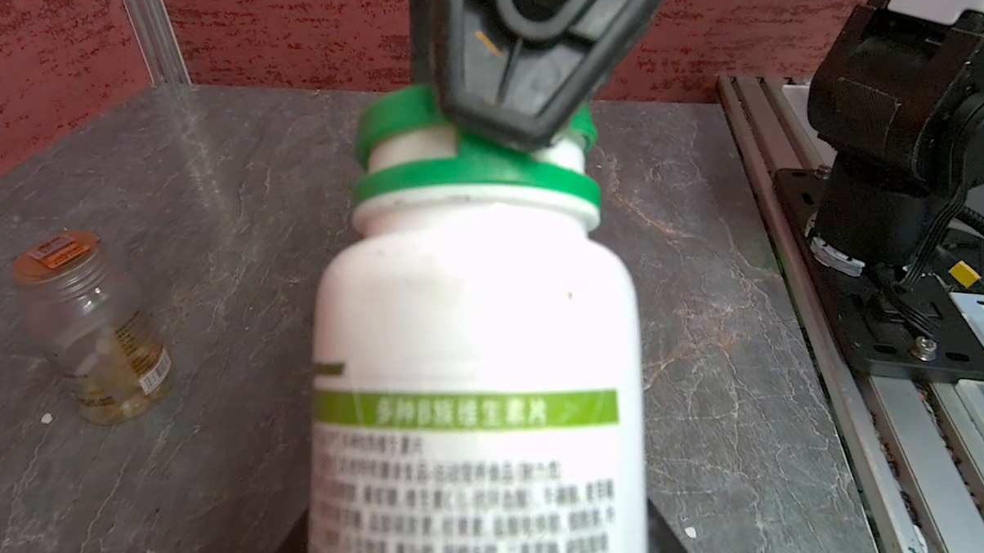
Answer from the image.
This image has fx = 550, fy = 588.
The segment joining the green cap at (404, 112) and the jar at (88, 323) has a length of 10.9 in.
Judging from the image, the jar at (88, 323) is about 3.9 in long.
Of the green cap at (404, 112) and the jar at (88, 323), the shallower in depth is the green cap.
